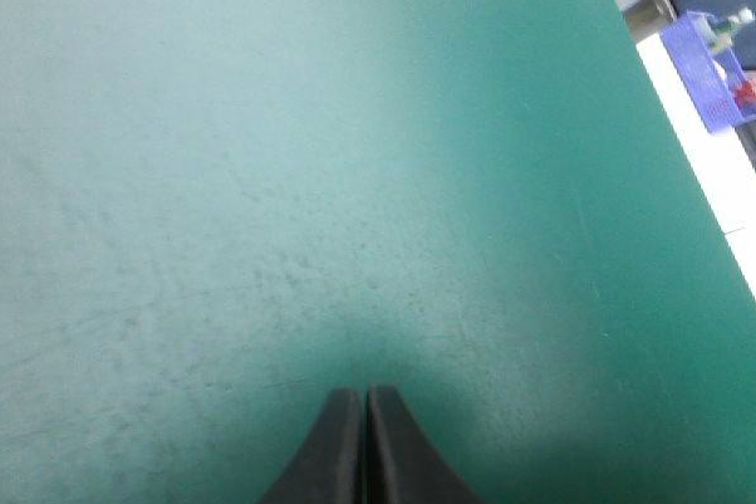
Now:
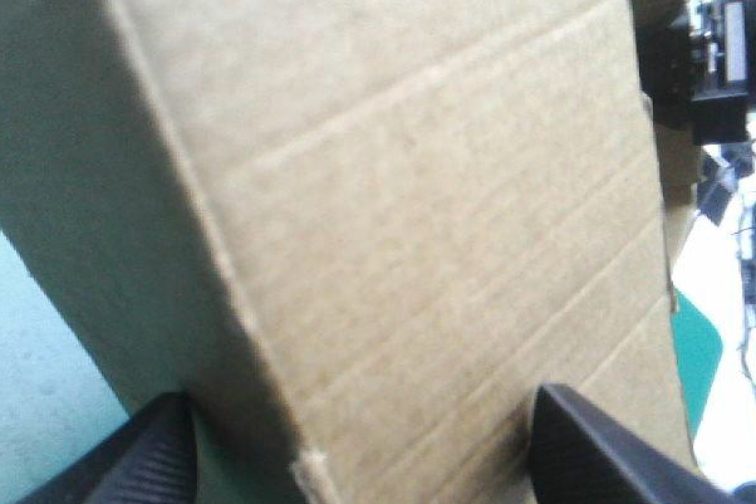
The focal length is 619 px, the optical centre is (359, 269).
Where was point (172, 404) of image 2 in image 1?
on the gripper
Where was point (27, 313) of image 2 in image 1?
[367, 206]
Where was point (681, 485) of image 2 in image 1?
on the gripper
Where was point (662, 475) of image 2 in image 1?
on the gripper
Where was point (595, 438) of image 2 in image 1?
on the gripper
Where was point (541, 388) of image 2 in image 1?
on the gripper
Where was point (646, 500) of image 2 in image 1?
on the gripper
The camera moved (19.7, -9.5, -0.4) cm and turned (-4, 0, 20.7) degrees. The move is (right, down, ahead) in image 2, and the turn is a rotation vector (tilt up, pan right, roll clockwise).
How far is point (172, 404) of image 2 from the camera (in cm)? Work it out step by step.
Same point in image 1: it moves with the camera, so can't triangulate
Depth by eye ≈ 10.8 cm
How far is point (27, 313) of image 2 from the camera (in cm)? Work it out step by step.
Same point in image 1: (367, 206)
Lens distortion: small
With the camera's turn undone = (367, 206) rotated by (4, 0, -20.7) degrees = (336, 164)
Disparity in x = 336 - 27 = 309 px
Pixels from centre = 336 - 359 = -23 px
Depth = (focal length × move right - pixels from centre × move ahead) / disparity = (619 × 19.7 - (-23) × (-0.4)) / 309 = (12194.3 - 9.2) / 309 = 12185.1 / 309 = 39.4 cm
